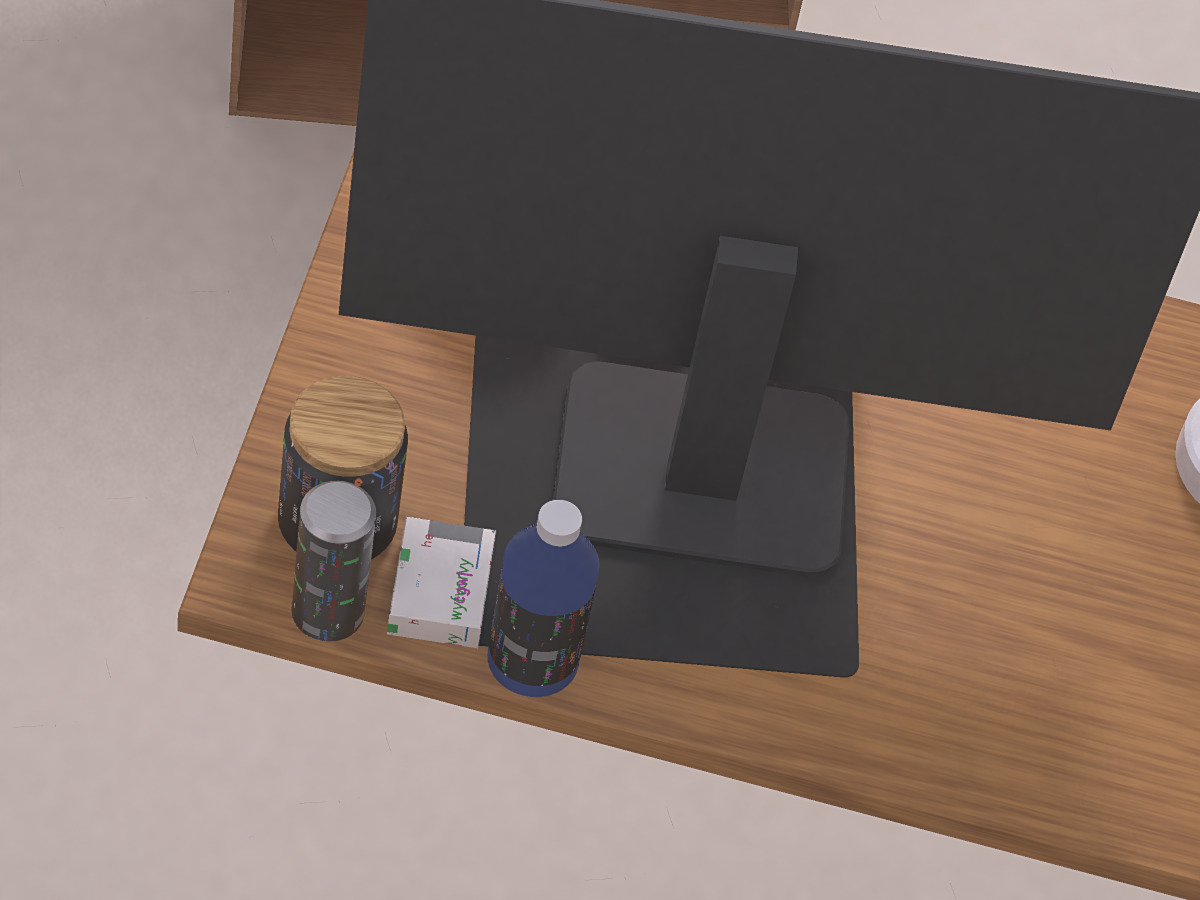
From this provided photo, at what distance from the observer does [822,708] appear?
247.3 centimetres

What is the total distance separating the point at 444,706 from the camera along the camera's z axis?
3.325m

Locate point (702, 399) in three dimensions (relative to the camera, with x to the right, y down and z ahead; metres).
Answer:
(0.075, -0.037, 2.466)

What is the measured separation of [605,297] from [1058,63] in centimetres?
165.0

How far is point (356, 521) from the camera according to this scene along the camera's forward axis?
2358 millimetres

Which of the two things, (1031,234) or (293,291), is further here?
(293,291)

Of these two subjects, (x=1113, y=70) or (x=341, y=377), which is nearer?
(x=341, y=377)

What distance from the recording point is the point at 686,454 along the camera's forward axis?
252.0 cm

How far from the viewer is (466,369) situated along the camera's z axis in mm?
2619

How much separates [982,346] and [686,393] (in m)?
0.217

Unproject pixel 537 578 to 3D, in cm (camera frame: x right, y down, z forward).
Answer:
(-4.3, 8.9, 234.2)

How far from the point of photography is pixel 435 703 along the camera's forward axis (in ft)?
10.912

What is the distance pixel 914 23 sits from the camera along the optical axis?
3.961 meters

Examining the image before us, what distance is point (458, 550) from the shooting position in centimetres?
248.2

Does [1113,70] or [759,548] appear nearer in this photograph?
[759,548]

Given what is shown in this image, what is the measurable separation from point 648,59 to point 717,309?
22.8cm

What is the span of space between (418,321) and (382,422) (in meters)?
0.091
